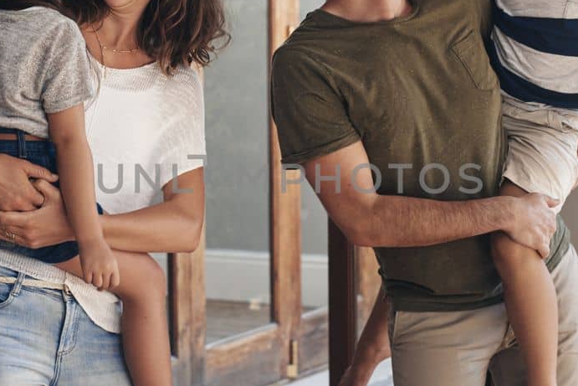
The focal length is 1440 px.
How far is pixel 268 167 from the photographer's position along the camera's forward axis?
17.2 ft

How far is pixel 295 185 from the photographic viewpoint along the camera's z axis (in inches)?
207

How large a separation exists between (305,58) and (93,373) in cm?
56

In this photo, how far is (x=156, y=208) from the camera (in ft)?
7.31

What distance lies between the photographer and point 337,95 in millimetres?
2147

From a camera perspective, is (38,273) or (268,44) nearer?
(38,273)

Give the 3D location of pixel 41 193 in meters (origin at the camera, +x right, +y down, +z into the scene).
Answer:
(-0.36, 0.00, 2.11)

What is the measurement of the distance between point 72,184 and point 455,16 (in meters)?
0.64

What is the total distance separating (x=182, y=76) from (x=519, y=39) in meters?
0.55

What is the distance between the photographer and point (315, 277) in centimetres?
534

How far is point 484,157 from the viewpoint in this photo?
87.0 inches

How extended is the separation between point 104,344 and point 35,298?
0.13m

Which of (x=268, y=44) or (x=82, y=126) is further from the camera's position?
(x=268, y=44)

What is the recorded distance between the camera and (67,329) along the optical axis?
2090 mm

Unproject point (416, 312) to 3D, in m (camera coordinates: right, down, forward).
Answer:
(0.20, 0.19, 2.25)

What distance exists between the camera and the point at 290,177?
5332 mm

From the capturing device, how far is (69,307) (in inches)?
82.7

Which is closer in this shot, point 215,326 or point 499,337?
point 499,337

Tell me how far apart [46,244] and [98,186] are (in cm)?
19

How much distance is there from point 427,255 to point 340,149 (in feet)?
0.78

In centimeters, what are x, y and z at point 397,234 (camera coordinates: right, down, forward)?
(16, 6, 217)
